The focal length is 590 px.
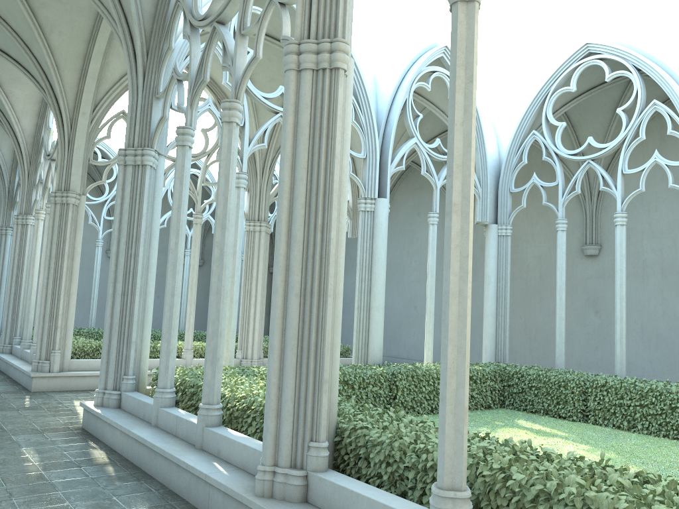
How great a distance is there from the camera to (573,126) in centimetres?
1595

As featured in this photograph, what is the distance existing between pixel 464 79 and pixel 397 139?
1332 centimetres

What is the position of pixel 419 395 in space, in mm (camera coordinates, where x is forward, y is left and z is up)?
(10460, -1421, -2518)

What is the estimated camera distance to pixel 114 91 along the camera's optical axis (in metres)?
12.6

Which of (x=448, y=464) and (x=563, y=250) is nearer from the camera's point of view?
(x=448, y=464)

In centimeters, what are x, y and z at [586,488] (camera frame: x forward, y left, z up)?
(325, -136, -129)

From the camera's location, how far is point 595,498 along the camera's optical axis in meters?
3.16

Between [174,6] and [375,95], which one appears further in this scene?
[375,95]

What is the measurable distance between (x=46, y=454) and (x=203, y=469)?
2.76 m

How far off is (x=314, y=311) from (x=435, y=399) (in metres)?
6.74

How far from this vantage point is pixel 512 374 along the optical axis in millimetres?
11981

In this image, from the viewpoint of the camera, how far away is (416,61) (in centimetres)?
1247

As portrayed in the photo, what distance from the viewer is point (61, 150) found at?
12445mm

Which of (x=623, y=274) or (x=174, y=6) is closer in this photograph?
(x=174, y=6)

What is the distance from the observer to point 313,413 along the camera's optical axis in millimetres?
4610

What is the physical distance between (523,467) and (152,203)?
667 cm

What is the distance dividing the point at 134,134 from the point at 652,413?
30.5ft

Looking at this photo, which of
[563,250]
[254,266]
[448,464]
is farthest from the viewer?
[254,266]

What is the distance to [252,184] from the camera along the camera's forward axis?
1517 centimetres

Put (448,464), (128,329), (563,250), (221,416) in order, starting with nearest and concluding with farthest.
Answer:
(448,464)
(221,416)
(128,329)
(563,250)

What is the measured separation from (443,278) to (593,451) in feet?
19.6

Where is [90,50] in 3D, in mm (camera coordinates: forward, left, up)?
(11904, 5040, 4128)

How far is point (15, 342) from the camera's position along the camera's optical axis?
15.5m
